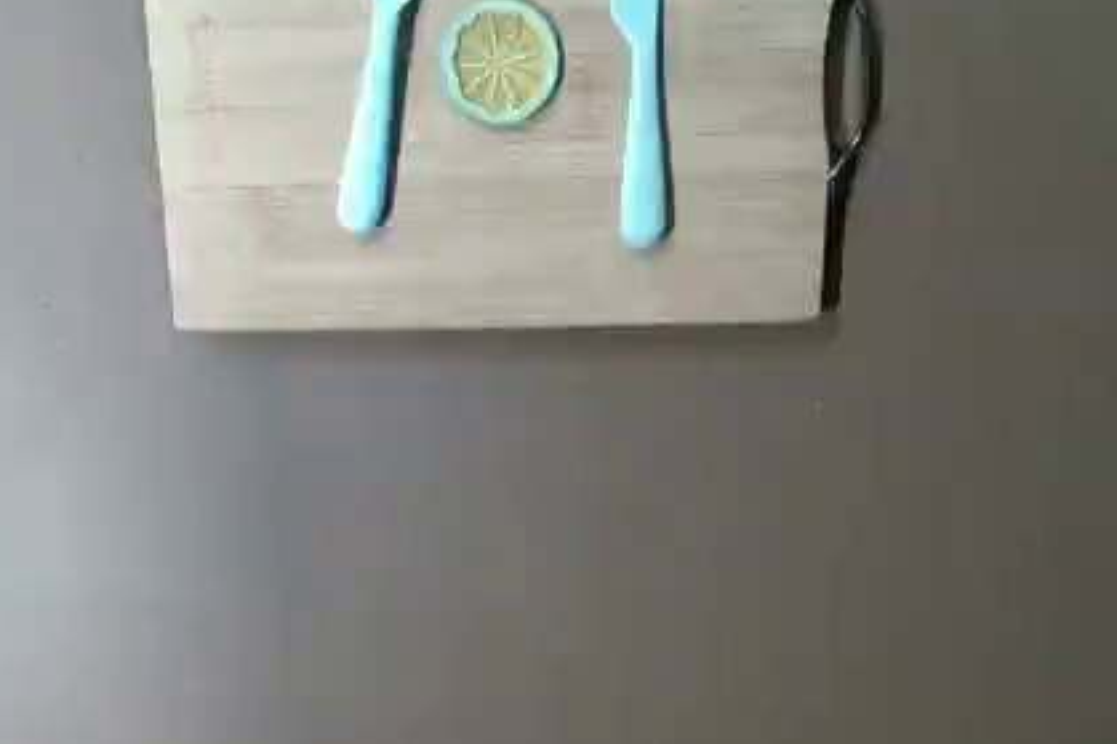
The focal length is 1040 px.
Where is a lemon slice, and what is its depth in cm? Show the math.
Pixel: (502, 44)
Opposite edges: (457, 105), (546, 17)
Size in the image = √((546 - 457)² + (105 - 17)²) = 125 px
Actual size ≈ 5.8 cm
Depth = focal length · actual size / size in the image = 1040 · 5.8 / 125 = 48.3 cm
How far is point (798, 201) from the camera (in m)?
0.508
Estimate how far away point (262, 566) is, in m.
0.582
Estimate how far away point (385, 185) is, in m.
0.509
